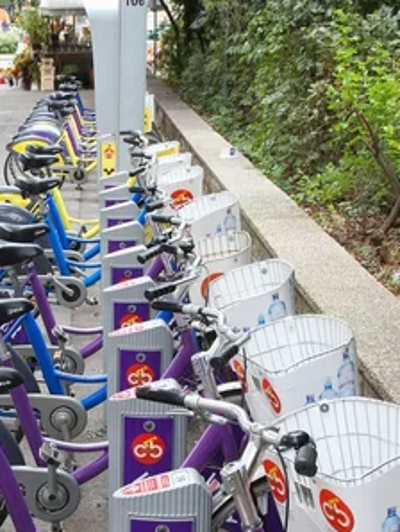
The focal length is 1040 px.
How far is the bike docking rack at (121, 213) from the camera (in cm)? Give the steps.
Endpoints: (99, 219), (138, 208)
Physical size ≈ 22.7 cm
Apparent size = √((138 − 99)² + (219 − 208)²) = 41 px
Distance from the camera = focal length × physical size / apparent size = 1040 × 22.7 / 41 = 575.8 cm
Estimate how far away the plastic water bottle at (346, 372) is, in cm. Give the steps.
Endpoints: (347, 346), (347, 397)
Physical size ≈ 13.6 cm
Apparent size = 397 − 346 = 51 px
Distance from the camera = focal length × physical size / apparent size = 1040 × 13.6 / 51 = 277.3 cm
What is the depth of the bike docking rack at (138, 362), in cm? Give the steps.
Endpoints: (162, 320), (107, 395)
Physical size ≈ 33.3 cm
Apparent size = √((162 − 107)² + (395 − 320)²) = 93 px
Distance from the camera = focal length × physical size / apparent size = 1040 × 33.3 / 93 = 372.4 cm
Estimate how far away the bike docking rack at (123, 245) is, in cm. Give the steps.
Endpoints: (135, 220), (103, 288)
Physical size ≈ 38.0 cm
Apparent size = √((135 − 103)² + (288 − 220)²) = 75 px
Distance from the camera = focal length × physical size / apparent size = 1040 × 38.0 / 75 = 526.9 cm
